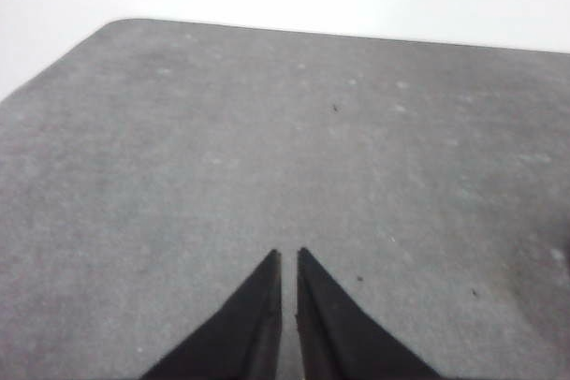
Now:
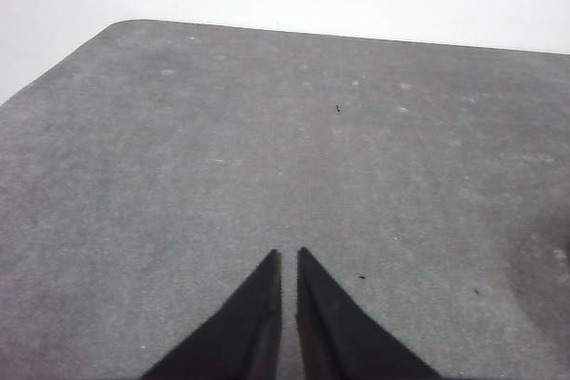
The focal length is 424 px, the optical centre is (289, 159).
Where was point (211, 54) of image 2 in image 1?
[208, 53]
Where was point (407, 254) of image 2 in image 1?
[405, 255]
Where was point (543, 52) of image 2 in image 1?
[540, 52]
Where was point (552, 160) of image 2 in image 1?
[550, 160]
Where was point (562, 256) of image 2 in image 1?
[561, 257]
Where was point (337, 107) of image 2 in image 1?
[334, 106]
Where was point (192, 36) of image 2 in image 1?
[189, 36]
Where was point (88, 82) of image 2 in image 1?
[84, 82]
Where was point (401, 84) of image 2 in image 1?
[398, 83]
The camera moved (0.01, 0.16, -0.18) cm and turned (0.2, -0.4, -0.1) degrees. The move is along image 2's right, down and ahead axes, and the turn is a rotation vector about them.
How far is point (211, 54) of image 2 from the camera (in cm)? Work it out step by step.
Same point in image 1: (208, 53)
Lens distortion: small
Corrected for the turn = (208, 53) rotated by (-0.2, 0.4, 0.1) degrees = (211, 55)
Shift in y = 55 - 54 = 1 px, too small to triangulate
Depth by eye ~ 59.2 cm
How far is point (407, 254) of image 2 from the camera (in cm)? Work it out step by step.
Same point in image 1: (405, 255)
Lens distortion: small
Corrected for the turn = (405, 255) rotated by (-0.2, 0.4, 0.1) degrees = (408, 257)
Shift in y = 257 - 254 = 3 px, too small to triangulate
Depth by eye ~ 29.7 cm
